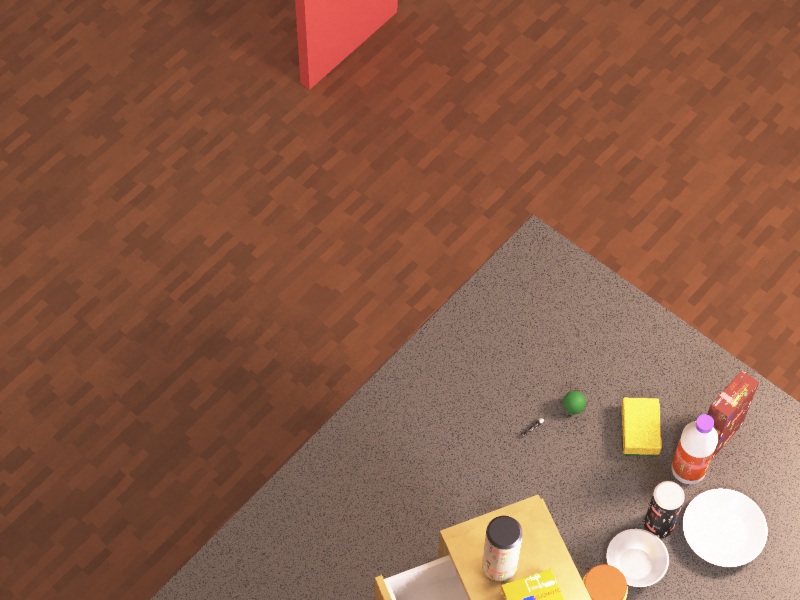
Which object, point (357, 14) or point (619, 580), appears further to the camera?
point (357, 14)

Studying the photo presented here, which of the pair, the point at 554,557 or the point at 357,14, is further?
the point at 357,14

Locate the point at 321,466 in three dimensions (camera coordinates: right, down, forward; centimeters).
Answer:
(-14.2, 30.0, 310.2)

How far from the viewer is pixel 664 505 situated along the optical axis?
2924mm

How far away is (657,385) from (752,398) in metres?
0.203

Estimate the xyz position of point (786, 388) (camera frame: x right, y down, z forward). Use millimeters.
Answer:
(883, 202, 3928)

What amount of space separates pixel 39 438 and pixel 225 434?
0.415m

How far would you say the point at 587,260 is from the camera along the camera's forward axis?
10.927ft

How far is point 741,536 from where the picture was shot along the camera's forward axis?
3.036 metres

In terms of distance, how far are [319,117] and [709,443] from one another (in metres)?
1.680

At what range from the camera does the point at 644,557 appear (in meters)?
3.014

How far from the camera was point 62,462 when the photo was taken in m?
3.817

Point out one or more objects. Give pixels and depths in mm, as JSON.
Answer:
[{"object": "bowl", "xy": [638, 557], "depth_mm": 3014}, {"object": "plate", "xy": [725, 527], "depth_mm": 3044}]

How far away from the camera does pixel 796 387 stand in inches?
154.71

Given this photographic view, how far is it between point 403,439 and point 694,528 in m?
0.543

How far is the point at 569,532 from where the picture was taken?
3041 millimetres

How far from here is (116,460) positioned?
3.820 metres

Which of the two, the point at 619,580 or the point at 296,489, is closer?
the point at 619,580
